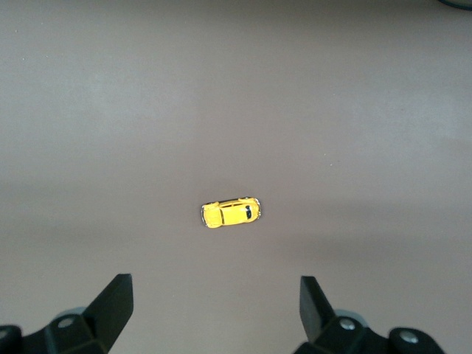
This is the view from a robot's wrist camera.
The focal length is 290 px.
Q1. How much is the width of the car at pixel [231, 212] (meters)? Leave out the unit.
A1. 0.043

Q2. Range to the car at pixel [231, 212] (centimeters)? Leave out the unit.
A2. 51.8

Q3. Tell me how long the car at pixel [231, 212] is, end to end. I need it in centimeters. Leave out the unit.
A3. 11.0

